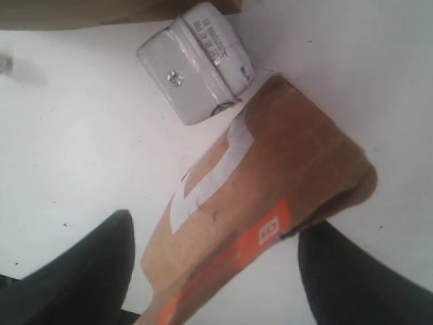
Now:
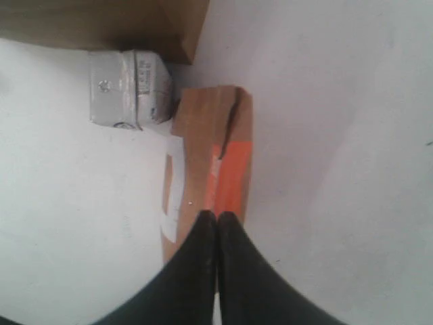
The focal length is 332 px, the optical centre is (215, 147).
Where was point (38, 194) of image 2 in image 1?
[105, 187]
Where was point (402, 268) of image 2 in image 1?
out of view
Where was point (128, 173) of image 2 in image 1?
[192, 152]
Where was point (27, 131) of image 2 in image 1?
[79, 123]
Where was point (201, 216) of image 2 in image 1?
on the gripper
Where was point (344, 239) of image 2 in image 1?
out of view
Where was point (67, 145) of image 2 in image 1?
[122, 132]
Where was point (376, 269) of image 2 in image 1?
out of view
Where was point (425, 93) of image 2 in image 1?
out of view
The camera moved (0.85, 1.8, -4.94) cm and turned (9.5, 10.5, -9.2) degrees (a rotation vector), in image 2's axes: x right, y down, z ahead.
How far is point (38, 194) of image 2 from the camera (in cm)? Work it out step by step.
In image 1: (105, 187)
Lens distortion: small
Corrected for the turn = (105, 187) rotated by (-9.5, -10.5, 9.2) degrees = (17, 225)
Parallax in y = 225 - 194 = 31 px
Pixels from centre = 225 - 147 = 78 px
Depth = (focal length × move down - pixels from centre × move ahead) / parallax = (332 × 1.8 - 78 × (-4.94)) / 31 = (597.6 - (-385.32)) / 31 = 982.92 / 31 = 31.7 cm
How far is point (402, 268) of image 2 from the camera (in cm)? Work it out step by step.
In image 1: out of view, so can't triangulate
Depth by eye ≈ 33.8 cm
